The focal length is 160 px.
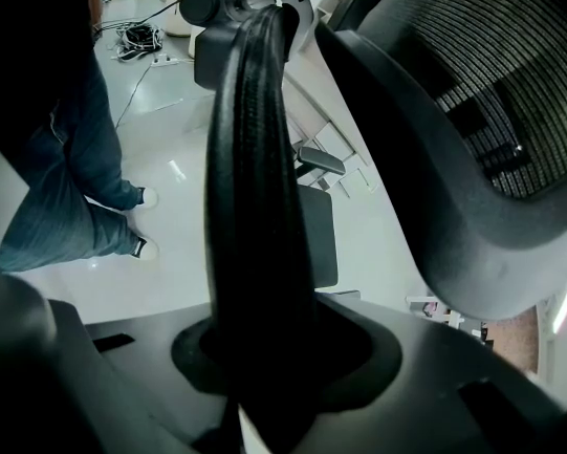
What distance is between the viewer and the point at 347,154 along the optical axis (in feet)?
2.449

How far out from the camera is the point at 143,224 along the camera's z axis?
30.80 inches

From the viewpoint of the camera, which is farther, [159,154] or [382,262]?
[382,262]

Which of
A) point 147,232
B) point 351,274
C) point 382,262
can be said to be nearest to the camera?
point 147,232

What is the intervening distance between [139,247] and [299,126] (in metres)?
1.363

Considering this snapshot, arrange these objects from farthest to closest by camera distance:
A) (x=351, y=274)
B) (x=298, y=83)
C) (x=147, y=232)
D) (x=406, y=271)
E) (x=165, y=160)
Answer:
1. (x=406, y=271)
2. (x=351, y=274)
3. (x=165, y=160)
4. (x=147, y=232)
5. (x=298, y=83)

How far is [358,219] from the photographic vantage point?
5.128ft

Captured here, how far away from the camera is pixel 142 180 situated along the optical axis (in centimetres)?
81.1

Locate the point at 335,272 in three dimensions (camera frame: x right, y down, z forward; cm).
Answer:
(25.2, 22.0, 73.4)

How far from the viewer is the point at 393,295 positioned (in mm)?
1654

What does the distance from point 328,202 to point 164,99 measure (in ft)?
3.966

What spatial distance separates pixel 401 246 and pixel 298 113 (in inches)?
86.05

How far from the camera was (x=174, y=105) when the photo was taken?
0.722m

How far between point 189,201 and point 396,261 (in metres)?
2.368

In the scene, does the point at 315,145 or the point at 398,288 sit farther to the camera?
the point at 398,288

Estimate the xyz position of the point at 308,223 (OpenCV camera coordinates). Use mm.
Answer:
(116, -14, 726)

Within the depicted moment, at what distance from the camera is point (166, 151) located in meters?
0.916

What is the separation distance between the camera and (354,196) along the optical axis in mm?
1599

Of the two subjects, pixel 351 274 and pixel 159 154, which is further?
pixel 351 274

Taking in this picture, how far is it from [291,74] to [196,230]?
1.052 meters

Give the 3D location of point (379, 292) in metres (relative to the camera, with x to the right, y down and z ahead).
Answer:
(1.050, 0.724, 1.524)

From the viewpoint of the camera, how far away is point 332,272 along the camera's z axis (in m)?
0.725

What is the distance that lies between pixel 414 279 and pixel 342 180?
2.094m
